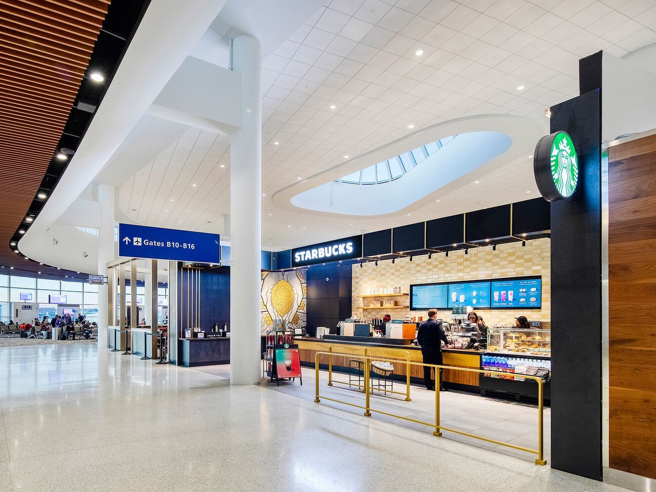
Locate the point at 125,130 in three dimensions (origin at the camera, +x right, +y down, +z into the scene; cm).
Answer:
(-300, -171, 651)

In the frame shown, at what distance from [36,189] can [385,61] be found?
7116 millimetres

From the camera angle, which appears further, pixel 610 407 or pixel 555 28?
pixel 555 28

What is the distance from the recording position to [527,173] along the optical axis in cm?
1253

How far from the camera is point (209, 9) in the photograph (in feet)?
13.9

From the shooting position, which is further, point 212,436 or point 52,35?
point 212,436

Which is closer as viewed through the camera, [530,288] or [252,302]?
[252,302]

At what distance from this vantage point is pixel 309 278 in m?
18.7

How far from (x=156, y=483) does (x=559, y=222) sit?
4169mm

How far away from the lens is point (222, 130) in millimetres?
8644

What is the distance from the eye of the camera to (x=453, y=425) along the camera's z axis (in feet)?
17.5

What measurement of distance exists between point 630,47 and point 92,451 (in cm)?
938

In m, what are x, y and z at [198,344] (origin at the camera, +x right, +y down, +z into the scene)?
(-3.33, 2.52, 11.32)

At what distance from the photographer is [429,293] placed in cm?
1560

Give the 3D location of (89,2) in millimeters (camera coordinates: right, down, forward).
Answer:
(-1830, -1869, 3377)

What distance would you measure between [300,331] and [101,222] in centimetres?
853

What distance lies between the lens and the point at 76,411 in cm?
604

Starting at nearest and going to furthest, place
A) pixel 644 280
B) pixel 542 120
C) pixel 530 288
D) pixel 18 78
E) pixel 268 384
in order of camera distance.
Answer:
pixel 644 280, pixel 18 78, pixel 268 384, pixel 542 120, pixel 530 288

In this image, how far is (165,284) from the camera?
35.7m

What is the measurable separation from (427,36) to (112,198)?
13.2 m

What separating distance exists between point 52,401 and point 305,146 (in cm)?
773

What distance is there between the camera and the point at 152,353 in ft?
42.1

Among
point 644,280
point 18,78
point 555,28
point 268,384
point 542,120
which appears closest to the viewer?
point 644,280
